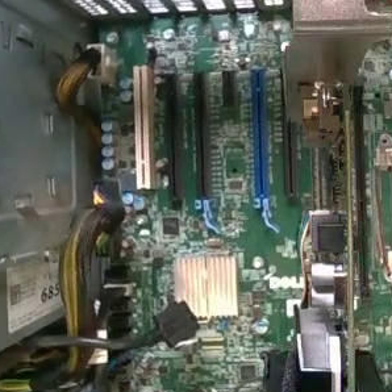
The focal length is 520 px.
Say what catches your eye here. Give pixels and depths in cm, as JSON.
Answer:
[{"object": "motherboard", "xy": [204, 208], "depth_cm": 36.1}]

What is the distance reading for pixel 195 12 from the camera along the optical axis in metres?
0.37

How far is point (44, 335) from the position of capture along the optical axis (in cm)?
34.3

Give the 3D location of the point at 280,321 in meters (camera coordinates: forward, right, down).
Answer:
(0.365, 0.060, 0.089)

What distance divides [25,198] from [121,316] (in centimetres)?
12.2

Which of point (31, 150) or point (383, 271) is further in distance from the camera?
point (383, 271)

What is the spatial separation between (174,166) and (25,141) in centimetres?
10.6

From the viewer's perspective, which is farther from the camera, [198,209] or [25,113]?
[198,209]

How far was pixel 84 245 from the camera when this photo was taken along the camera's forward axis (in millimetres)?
308

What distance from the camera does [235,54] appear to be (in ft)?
1.21

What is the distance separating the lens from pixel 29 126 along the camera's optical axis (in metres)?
0.31

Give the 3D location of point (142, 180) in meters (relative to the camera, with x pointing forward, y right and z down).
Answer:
(0.370, -0.036, -0.011)

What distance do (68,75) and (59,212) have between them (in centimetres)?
8.6

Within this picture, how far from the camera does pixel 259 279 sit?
1.206 feet

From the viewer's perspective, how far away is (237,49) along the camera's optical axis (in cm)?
36.8

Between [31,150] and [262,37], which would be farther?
[262,37]

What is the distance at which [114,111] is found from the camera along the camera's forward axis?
1.269 feet

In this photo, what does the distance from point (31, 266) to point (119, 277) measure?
0.272ft
